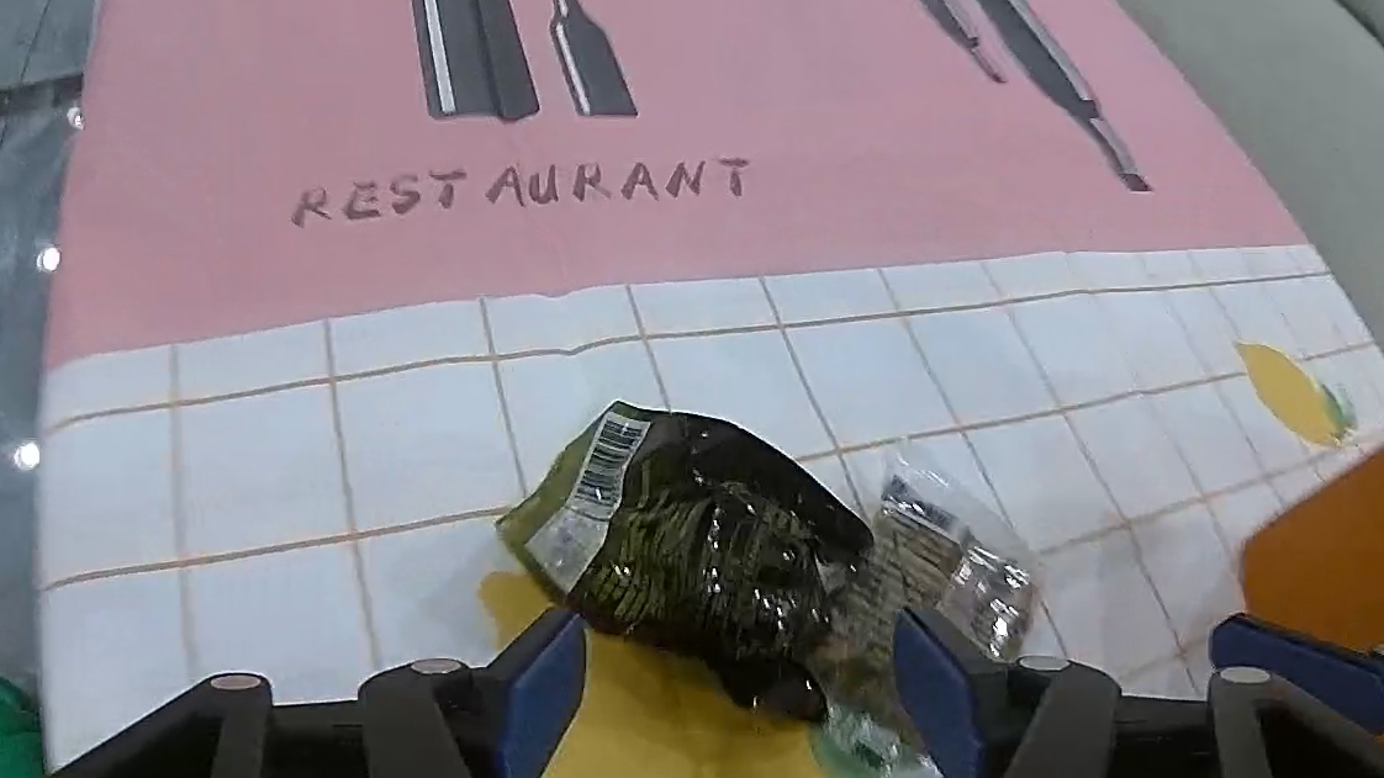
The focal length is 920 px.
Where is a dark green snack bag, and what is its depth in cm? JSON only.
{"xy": [674, 532], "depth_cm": 22.6}
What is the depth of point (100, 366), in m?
0.227
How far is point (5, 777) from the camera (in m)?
0.383
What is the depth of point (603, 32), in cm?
36.6
